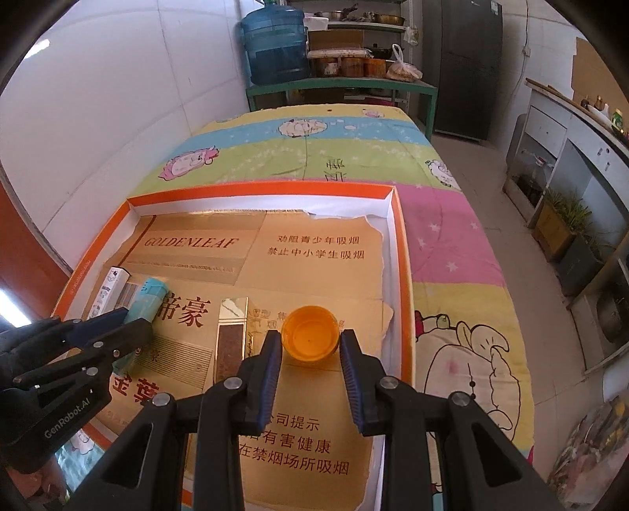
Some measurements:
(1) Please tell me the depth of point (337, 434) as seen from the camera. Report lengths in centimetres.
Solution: It's about 10.7 cm away.
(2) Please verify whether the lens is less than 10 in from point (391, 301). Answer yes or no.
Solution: yes
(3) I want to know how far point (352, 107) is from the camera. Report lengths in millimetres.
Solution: Maybe 439 mm.
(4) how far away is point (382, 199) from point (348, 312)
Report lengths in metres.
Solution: The distance is about 0.098 m.
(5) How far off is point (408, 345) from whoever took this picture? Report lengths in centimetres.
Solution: Roughly 10.6 cm from the viewpoint.
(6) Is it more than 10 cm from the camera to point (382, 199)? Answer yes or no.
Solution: yes
